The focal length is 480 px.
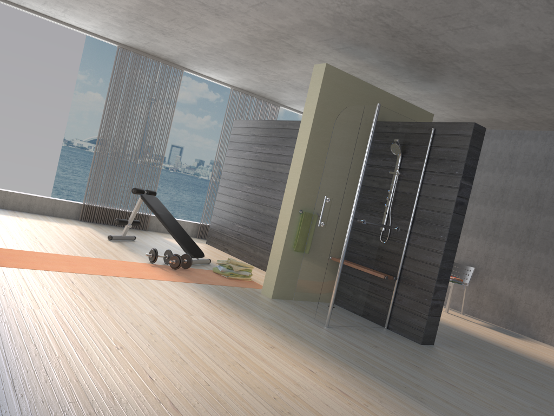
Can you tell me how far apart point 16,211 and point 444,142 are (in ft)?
19.1

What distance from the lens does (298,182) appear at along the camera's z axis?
197 inches

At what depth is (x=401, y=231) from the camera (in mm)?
4744

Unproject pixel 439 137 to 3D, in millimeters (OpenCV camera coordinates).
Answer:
(1612, -700, 4756)

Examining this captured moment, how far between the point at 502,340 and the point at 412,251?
1.93 meters

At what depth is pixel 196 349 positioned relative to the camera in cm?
304

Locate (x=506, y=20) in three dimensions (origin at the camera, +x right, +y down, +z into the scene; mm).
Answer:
(1758, -1435, 3672)

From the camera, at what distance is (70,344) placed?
2.66 meters

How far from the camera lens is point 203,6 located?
16.0 ft

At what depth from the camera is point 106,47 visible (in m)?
35.8

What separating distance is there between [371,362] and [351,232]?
1.19 metres

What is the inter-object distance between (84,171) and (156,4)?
110 ft

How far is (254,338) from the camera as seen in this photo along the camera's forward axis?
11.6 ft

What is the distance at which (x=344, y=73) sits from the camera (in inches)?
202

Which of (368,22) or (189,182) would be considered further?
(189,182)

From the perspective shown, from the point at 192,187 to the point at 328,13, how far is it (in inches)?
1311

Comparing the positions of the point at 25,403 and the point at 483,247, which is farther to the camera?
the point at 483,247

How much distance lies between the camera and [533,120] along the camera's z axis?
6.22 m

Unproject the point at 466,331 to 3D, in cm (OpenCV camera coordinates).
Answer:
(226, 147, 573)

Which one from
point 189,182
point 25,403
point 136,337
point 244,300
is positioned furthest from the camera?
point 189,182

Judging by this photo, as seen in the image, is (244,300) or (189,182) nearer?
(244,300)

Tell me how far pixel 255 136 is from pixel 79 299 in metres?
4.49

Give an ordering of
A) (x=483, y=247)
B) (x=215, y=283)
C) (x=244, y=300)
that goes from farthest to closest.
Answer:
(x=483, y=247), (x=215, y=283), (x=244, y=300)
